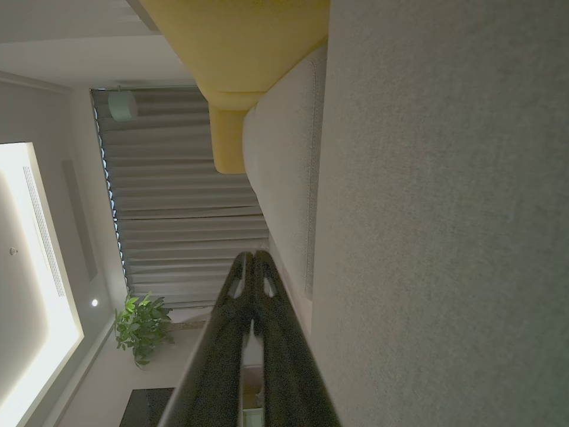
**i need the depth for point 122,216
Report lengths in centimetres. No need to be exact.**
The camera is separated from point 122,216 by 364 centimetres.

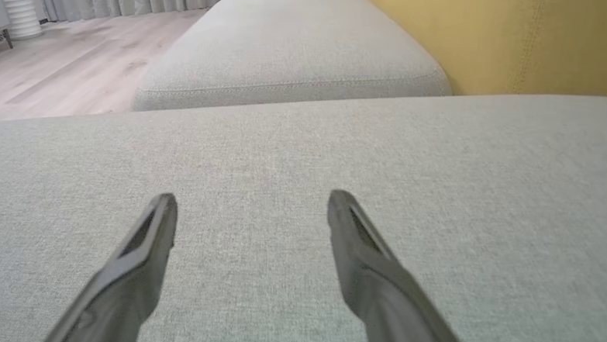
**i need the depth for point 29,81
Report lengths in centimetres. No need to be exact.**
The camera is separated from point 29,81 by 181 centimetres.

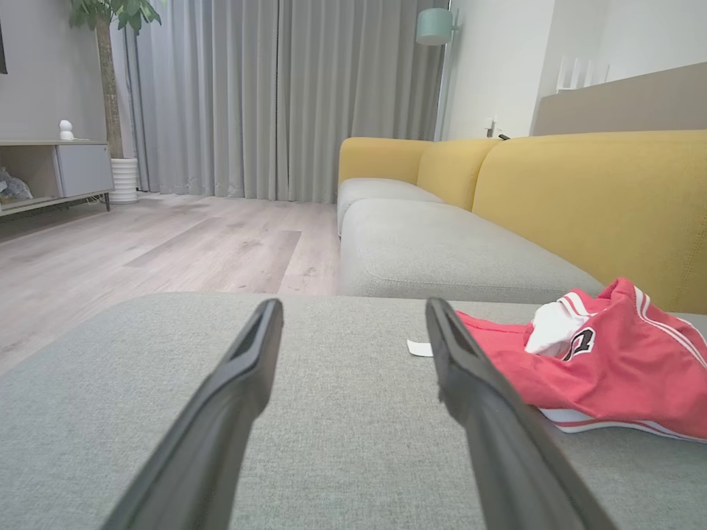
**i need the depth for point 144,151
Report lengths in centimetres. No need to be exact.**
The camera is separated from point 144,151 by 355 centimetres.

